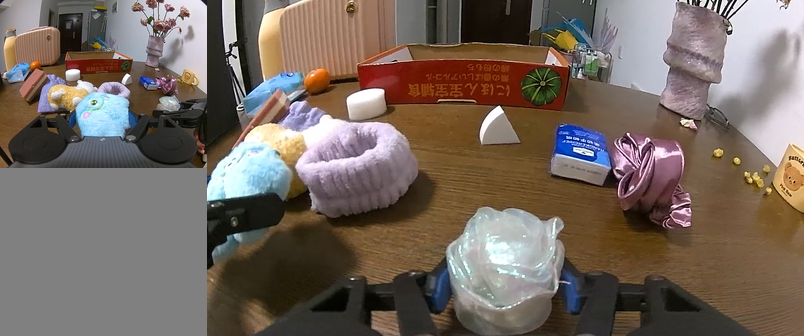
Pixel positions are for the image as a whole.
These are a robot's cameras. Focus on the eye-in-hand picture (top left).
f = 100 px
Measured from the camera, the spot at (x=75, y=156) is 4.1 cm away.
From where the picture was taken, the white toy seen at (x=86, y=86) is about 24.7 cm away.
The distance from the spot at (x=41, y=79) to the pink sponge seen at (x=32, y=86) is 3.3 cm.
